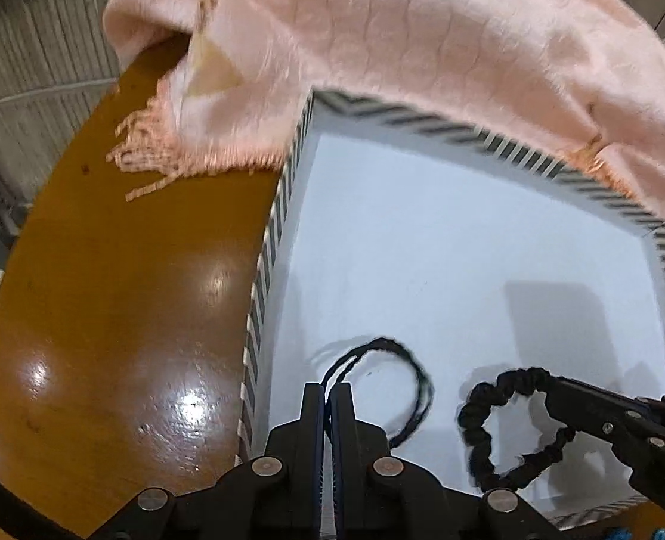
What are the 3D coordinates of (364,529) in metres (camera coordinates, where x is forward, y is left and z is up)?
(0.061, -0.007, -0.052)

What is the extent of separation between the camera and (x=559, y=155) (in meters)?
0.29

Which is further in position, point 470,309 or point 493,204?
point 493,204

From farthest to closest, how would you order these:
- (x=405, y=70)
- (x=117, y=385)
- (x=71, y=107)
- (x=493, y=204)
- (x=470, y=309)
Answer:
(x=71, y=107) → (x=405, y=70) → (x=493, y=204) → (x=470, y=309) → (x=117, y=385)

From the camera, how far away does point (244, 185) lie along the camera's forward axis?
20.9cm

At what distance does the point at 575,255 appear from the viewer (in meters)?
0.23

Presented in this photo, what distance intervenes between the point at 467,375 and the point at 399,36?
0.23 metres

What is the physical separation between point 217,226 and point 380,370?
0.377 ft

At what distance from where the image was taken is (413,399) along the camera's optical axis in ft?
0.53

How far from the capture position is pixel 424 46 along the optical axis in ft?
0.75

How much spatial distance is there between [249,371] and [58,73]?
31.84 inches

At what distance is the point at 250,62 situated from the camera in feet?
0.64

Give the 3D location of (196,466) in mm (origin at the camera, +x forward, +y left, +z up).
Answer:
(137, 61, -86)

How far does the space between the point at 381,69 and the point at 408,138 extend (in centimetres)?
7.8

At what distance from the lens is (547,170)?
224mm

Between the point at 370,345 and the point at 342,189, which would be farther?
the point at 342,189

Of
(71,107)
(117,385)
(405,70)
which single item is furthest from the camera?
(71,107)

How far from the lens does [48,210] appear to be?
0.18 m

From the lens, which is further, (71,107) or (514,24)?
(71,107)

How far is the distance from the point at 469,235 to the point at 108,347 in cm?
21.1

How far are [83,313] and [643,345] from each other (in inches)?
14.97

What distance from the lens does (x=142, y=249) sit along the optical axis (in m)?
0.18

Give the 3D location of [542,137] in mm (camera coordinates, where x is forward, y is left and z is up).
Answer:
(286, -194, 127)
